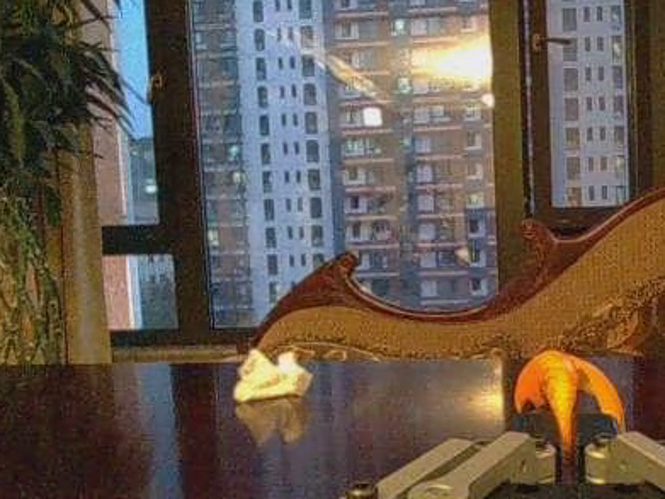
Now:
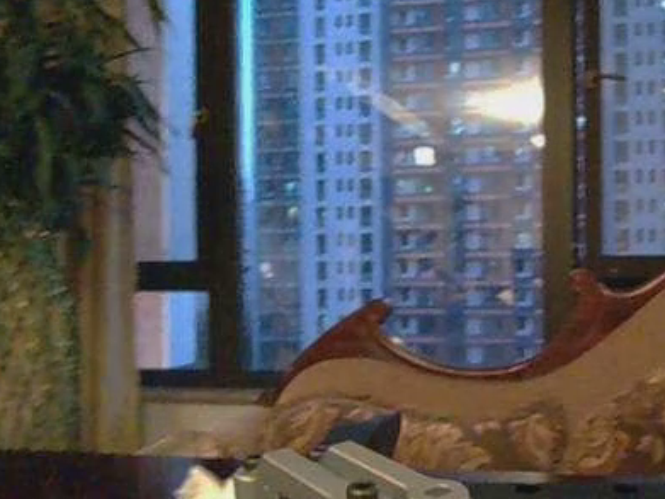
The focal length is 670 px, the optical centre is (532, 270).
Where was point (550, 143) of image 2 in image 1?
[499, 103]
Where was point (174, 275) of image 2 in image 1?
[136, 238]
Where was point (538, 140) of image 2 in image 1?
[487, 99]
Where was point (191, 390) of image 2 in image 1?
[161, 349]
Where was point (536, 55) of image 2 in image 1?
[483, 12]
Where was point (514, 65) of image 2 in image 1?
[461, 22]
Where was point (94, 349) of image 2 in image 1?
[64, 312]
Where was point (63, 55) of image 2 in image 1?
[23, 23]
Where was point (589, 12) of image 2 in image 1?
out of view
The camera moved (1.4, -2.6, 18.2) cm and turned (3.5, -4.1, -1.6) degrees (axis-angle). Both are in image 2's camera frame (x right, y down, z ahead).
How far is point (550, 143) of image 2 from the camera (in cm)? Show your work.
Match in image 1: (499, 103)
Lens distortion: small
With the camera's turn undone = (499, 103) rotated by (-3.5, 4.1, 1.6) degrees = (551, 146)
Parallax in y = 146 - 143 = 3 px, too small to triangulate
Estimated depth: about 245.9 cm
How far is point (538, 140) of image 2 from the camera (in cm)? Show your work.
Match in image 1: (487, 99)
Lens distortion: small
With the camera's turn undone = (487, 99) rotated by (-3.5, 4.1, 1.6) degrees = (539, 142)
Parallax in y = 142 - 140 = 2 px, too small to triangulate
Estimated depth: about 248.0 cm
